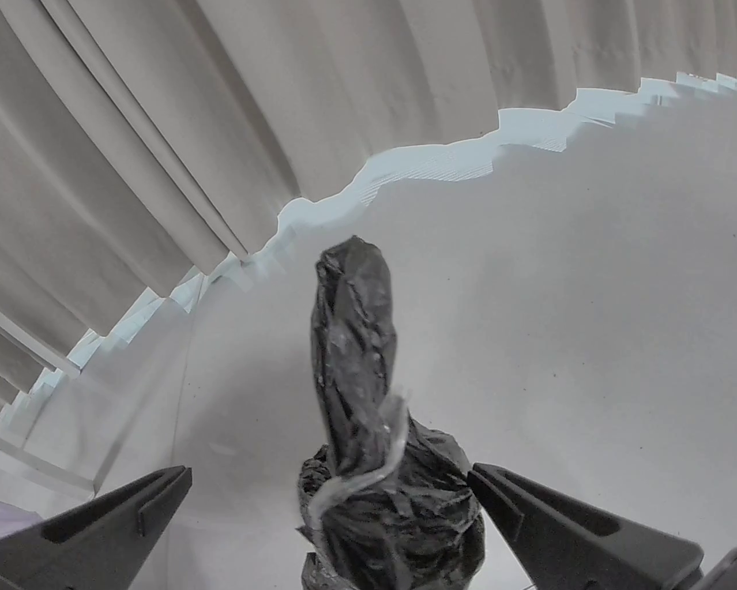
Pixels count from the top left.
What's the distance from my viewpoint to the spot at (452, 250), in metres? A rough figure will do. 0.34 metres
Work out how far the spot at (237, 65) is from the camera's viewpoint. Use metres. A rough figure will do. 0.32 metres
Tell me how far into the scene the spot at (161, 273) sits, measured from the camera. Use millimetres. 452 millimetres
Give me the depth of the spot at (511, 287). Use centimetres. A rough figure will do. 28 centimetres
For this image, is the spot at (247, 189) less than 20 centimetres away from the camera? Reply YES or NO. NO
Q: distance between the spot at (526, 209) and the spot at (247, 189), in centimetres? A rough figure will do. 38 centimetres
